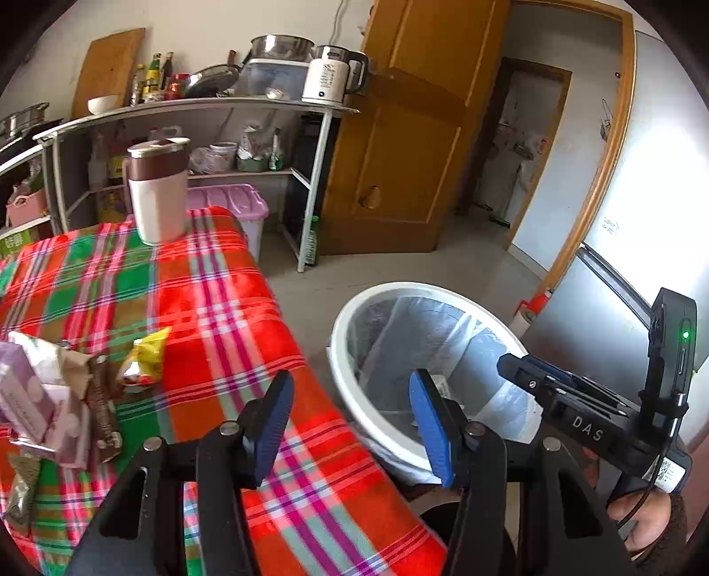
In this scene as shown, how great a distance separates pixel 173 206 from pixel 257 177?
3.463 ft

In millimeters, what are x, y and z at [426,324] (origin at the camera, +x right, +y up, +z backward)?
(104, -26, -365)

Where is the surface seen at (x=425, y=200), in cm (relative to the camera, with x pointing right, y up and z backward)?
(41.1, 57.5, -138.9)

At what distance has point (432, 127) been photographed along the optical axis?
1091mm

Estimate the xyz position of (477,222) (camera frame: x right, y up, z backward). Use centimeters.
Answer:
(142.7, 93.0, -273.9)

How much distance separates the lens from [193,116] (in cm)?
84.9

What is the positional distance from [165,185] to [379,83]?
103.2cm

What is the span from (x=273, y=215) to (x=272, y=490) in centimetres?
143.2

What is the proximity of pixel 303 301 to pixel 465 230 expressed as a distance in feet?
6.347

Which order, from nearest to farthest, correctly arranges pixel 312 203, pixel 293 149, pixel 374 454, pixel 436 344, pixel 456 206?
pixel 374 454 → pixel 436 344 → pixel 312 203 → pixel 293 149 → pixel 456 206

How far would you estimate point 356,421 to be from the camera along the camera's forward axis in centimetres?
19.6

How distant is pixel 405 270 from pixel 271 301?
123.3cm

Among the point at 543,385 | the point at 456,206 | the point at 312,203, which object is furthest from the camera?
the point at 456,206

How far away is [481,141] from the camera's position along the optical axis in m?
2.246

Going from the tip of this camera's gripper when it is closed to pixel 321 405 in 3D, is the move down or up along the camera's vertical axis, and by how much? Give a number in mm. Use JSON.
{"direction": "down", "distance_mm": 40}

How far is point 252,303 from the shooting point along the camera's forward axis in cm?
25.8

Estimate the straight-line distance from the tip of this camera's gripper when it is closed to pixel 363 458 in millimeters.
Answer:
82

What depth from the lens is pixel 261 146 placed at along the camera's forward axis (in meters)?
0.993

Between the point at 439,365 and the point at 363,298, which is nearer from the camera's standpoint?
the point at 363,298

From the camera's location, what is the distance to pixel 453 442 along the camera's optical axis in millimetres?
70

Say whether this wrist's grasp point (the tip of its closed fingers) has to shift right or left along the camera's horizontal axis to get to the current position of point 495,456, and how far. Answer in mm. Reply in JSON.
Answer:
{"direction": "right", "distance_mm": 41}

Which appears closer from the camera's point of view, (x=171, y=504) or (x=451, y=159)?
(x=171, y=504)

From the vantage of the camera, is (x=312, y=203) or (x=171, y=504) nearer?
(x=171, y=504)

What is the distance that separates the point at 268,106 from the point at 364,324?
2.900 ft

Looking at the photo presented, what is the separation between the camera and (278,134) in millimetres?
981

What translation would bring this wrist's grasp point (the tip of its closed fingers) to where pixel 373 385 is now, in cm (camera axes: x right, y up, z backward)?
(3.3, -8.1, -25.0)

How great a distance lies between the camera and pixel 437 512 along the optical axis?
0.837 feet
